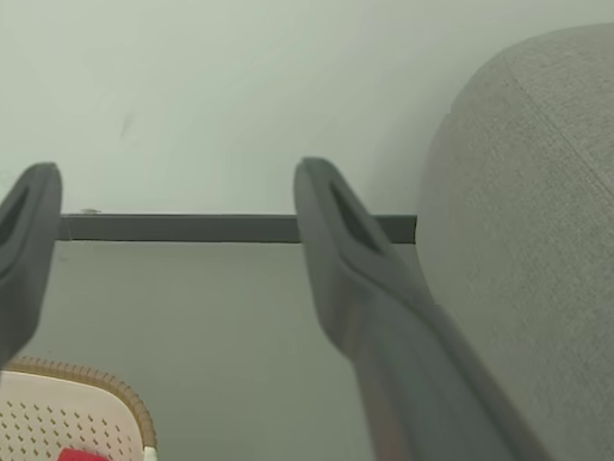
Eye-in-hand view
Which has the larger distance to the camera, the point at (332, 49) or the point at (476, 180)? the point at (332, 49)
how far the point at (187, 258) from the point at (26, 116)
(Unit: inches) about 10.5 inches
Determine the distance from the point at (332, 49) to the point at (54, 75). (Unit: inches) about 11.4 inches
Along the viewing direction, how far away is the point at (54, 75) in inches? about 22.8 inches
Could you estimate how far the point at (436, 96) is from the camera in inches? about 24.9 inches
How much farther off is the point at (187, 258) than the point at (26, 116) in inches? about 5.1 inches
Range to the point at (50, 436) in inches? about 19.2 inches
